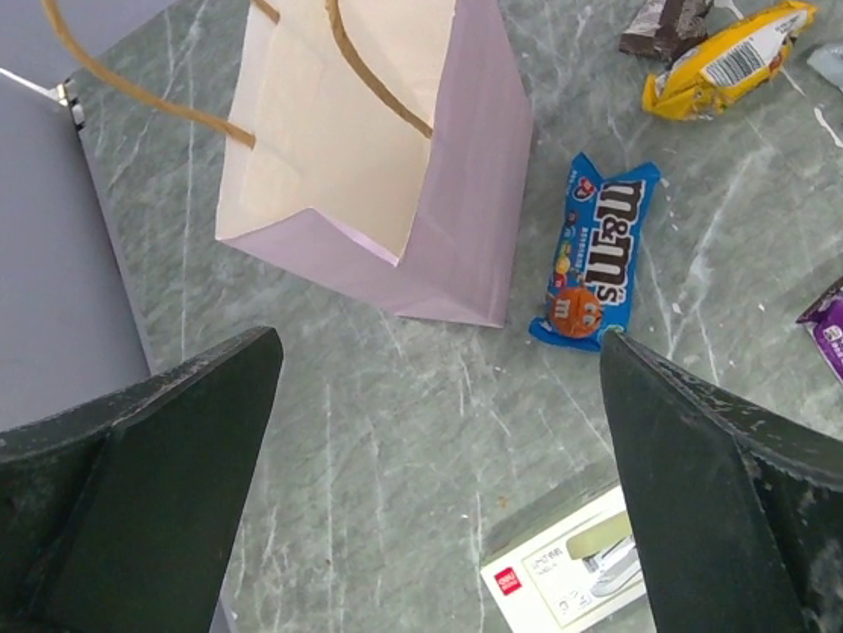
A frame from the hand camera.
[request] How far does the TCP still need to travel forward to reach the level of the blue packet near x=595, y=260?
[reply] Looks like 0.159 meters.
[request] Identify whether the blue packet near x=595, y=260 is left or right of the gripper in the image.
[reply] Easy: right.
